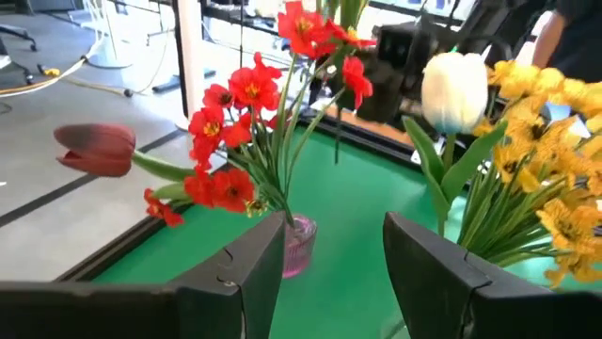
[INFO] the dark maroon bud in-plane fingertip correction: 15.1 centimeters to the left and 0.1 centimeters up
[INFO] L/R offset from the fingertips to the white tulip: 7.0 centimeters to the right
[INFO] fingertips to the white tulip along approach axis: 7.1 centimeters
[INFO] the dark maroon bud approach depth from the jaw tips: 9.9 centimeters
